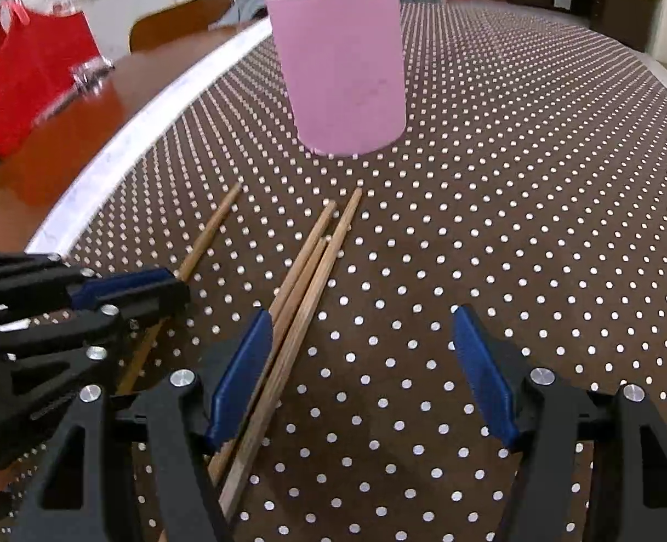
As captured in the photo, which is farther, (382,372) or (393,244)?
(393,244)

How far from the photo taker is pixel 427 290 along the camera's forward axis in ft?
0.473

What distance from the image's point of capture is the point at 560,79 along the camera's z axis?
23.6 cm

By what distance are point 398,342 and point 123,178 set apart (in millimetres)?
255

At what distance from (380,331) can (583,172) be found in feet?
0.538

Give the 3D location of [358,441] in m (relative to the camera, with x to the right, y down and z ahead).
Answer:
(0.008, 0.063, 0.114)

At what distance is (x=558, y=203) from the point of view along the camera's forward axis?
156 mm

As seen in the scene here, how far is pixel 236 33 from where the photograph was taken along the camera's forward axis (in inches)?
18.07

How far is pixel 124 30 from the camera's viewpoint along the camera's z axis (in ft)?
2.662

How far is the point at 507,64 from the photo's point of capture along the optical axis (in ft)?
0.847

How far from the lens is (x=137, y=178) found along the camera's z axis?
0.237 m

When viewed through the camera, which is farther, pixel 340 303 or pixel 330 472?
pixel 340 303

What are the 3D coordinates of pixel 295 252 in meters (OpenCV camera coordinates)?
(-0.019, -0.009, 0.168)

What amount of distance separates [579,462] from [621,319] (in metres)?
0.070

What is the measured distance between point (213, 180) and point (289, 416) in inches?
6.30

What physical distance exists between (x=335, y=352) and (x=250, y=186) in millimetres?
121

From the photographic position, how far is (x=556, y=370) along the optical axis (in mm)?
111

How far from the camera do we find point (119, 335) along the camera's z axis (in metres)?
0.119

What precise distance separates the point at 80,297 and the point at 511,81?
1.137 ft

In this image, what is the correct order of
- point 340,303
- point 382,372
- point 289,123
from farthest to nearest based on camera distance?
point 289,123
point 340,303
point 382,372

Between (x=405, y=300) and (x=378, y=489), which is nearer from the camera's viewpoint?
(x=378, y=489)

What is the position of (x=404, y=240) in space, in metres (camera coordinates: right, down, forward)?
(0.034, -0.014, 0.161)

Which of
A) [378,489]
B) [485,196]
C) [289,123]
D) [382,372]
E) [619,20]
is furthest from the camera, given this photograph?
[619,20]
